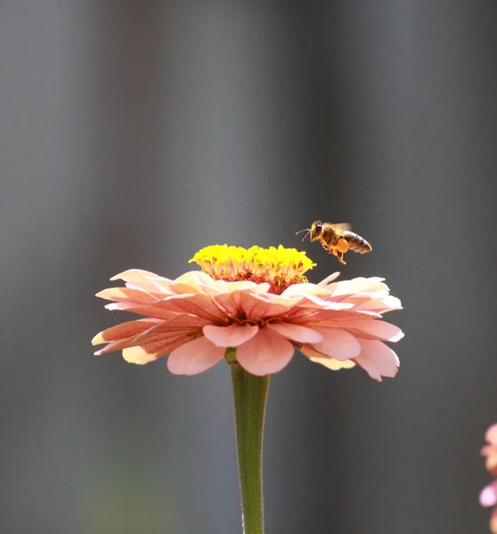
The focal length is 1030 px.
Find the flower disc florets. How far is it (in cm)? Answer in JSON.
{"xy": [255, 265], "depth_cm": 20.5}
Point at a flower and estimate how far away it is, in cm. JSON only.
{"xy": [252, 314], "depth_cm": 18.5}
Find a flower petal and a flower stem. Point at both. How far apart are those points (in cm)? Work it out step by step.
Flower petal: pixel (367, 328), depth ≈ 18.6 cm
Flower stem: pixel (250, 443), depth ≈ 18.7 cm
Offset across the image ≈ 3.0 cm
Depth offset = 18.7 - 18.6 = 0.1 cm
Distance = sqrt(offset across the image^2 + depth offset^2) = sqrt(3.0^2 + 0.1^2) = 3.0 cm
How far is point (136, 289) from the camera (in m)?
0.183
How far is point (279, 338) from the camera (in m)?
0.183
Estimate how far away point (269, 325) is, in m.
0.186
